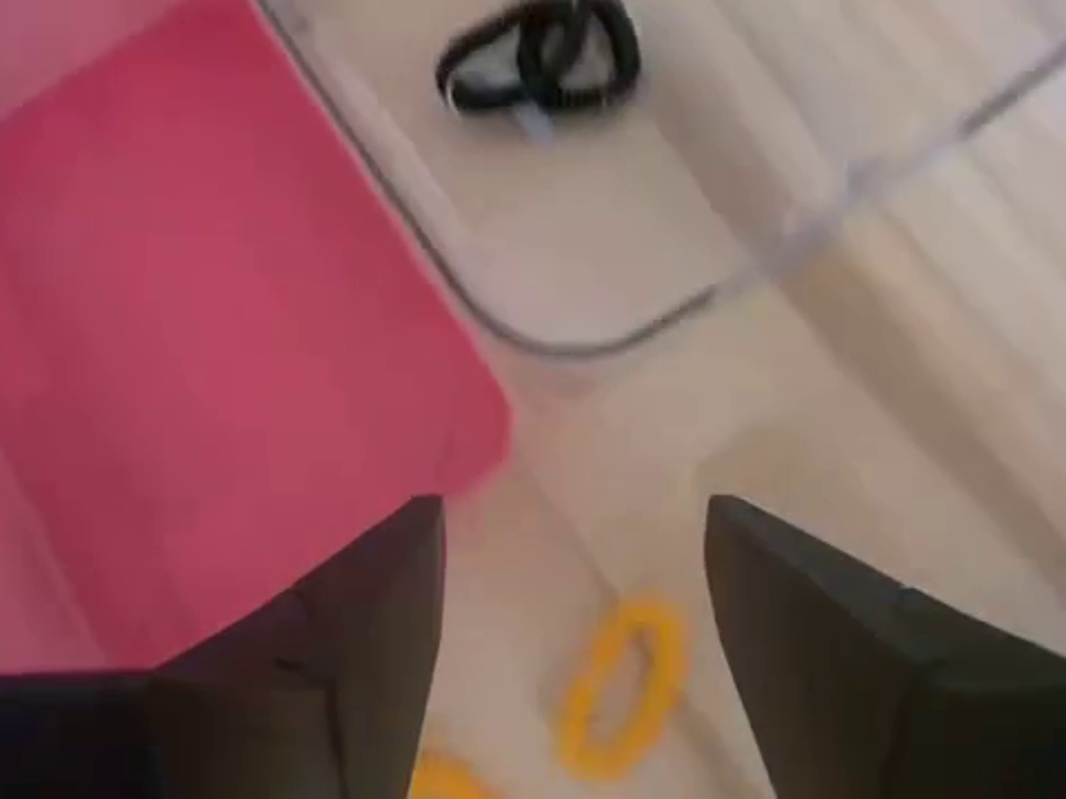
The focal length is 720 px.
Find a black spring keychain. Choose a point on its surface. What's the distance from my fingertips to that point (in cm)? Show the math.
Where the fingertips would meet: pixel (583, 526), depth ≈ 10.9 cm
Black spring keychain: pixel (498, 96), depth ≈ 27.3 cm
Ahead = object depth - fingertip depth = 27.3 - 10.9 = 16.4 cm
Right of the fingertips ≈ -1.6 cm
Down from the fingertips ≈ -13.6 cm
Straight-line distance = √(ahead² + right² + down²) = √(16.4² + (-1.6)² + (-13.6)²) = 21.4 cm
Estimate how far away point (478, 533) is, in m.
0.266
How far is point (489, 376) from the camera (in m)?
0.272
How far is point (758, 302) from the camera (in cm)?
27.1
